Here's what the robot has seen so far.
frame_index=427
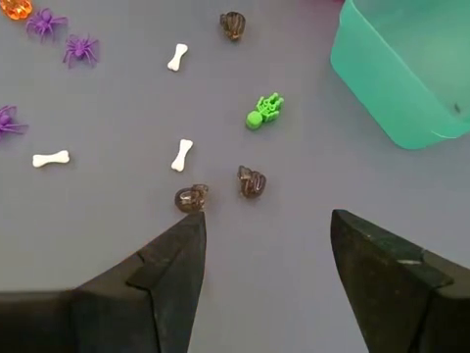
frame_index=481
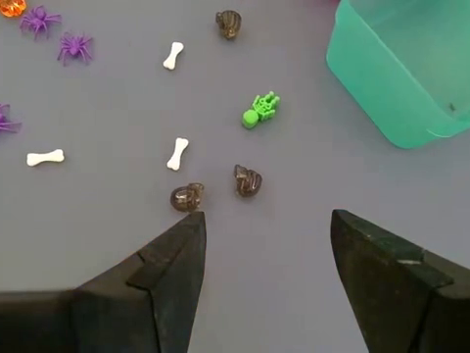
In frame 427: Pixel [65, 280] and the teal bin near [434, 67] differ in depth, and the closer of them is pixel [65, 280].
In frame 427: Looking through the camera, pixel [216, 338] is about 206 mm away.
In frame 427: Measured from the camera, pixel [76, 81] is 254 mm away.
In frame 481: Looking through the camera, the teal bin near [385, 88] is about 223 mm away.
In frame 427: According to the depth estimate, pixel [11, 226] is 220 mm from the camera.
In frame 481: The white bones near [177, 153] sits 237 mm from the camera.
